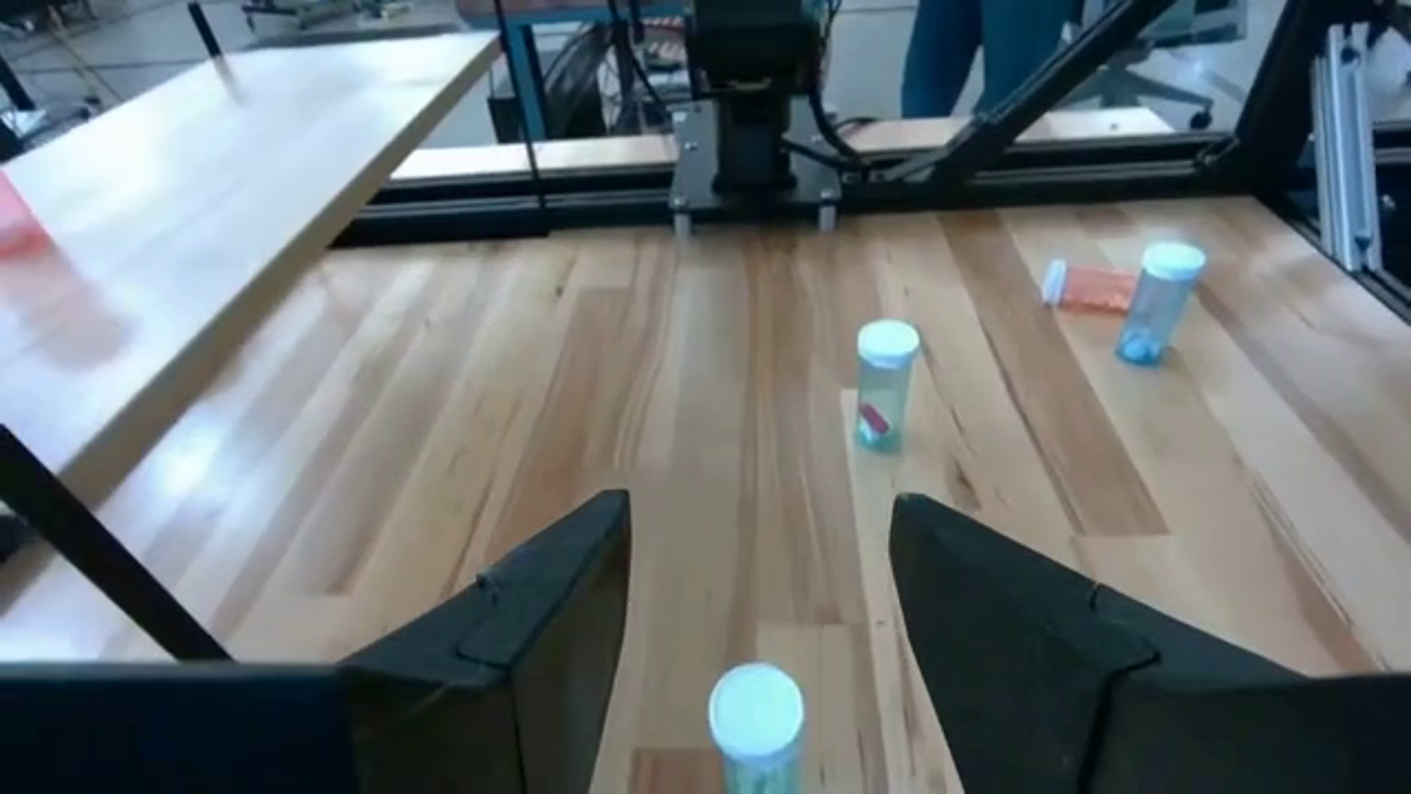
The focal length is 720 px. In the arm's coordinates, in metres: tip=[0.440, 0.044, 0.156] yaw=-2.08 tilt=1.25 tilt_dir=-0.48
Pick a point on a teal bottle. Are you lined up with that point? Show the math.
Teal bottle: pixel (757, 720)
Spot straight below the gripper: below the picture
Error right in the picture ~ -0.008 m
Error up in the picture ~ 0.024 m
Picture right, in the arm's axes = (cos(yaw), sin(yaw)) = (cos(-2.08), sin(-2.08)) = (-0.487, -0.873)
Picture up, in the arm's axes = (-sin(yaw), cos(yaw)) = (0.873, -0.487)
Move = error right * picture right + error up * picture up = -0.008 * (-0.487, -0.873) + 0.024 * (0.873, -0.487) = (0.025, -0.005) m
Goal = tip + move = (0.440, 0.044) + (0.025, -0.005) = (0.465, 0.039) m
Length of the move = sqrt(0.025**2 + (-0.005)**2) = 0.025 m
Lined up (within 0.02 m)? 0.025 >= 0.02, so no
